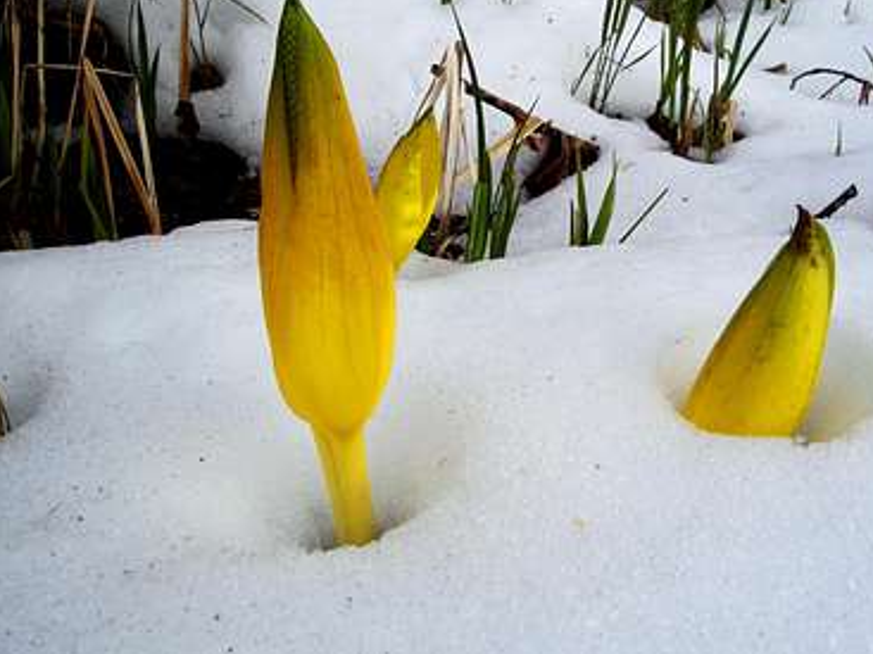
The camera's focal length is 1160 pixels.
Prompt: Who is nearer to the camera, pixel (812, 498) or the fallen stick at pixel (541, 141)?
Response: pixel (812, 498)

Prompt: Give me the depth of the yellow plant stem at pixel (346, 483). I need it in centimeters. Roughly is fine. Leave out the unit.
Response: 48

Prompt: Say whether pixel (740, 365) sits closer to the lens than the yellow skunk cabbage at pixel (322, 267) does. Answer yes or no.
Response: No.

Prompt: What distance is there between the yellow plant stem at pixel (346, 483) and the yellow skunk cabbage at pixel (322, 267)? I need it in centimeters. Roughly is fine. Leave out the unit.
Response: 10

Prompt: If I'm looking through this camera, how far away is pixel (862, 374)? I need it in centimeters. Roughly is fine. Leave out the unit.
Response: 54

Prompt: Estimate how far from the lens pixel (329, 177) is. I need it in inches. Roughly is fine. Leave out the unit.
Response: 16

